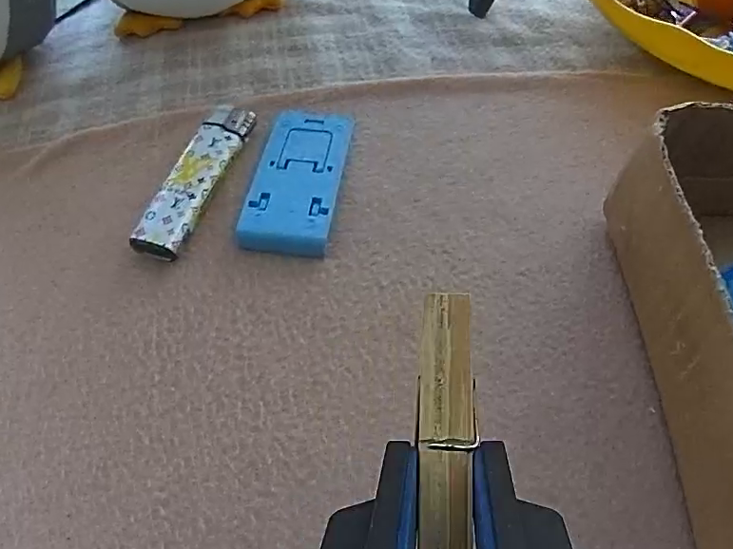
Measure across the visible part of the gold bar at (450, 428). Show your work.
Physical size ≈ 1.3 cm
Edges: (415, 428), (476, 428)
Size in the image = 476 − 415 = 61 px
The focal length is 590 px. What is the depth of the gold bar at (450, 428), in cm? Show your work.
Depth = focal length × physical size ÷ size in the image = 590 × 1.3 ÷ 61 = 12.6 cm
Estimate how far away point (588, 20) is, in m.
0.348
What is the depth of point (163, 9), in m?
0.274
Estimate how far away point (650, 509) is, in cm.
19.0
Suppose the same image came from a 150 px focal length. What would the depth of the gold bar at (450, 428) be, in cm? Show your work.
Depth = focal length × physical size ÷ size in the image = 150 × 1.3 ÷ 61 = 3.2 cm
